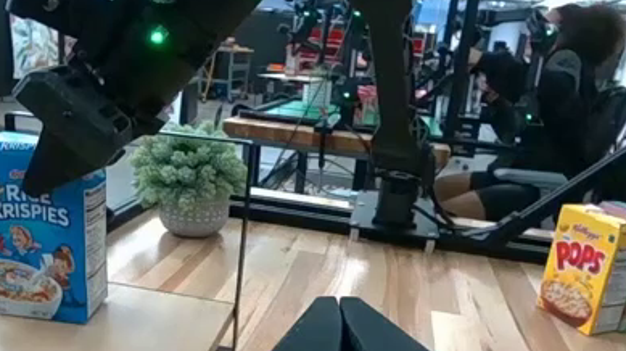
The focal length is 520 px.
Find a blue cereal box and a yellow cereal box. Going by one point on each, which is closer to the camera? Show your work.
Blue cereal box: at (44, 232), depth ~ 36.2 cm
Yellow cereal box: at (599, 240), depth ~ 52.7 cm
Comparison: 36.2 < 52.7
Closer to the camera: blue cereal box
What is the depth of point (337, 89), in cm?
198.7
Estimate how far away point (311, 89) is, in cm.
214.2
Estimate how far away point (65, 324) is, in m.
0.38
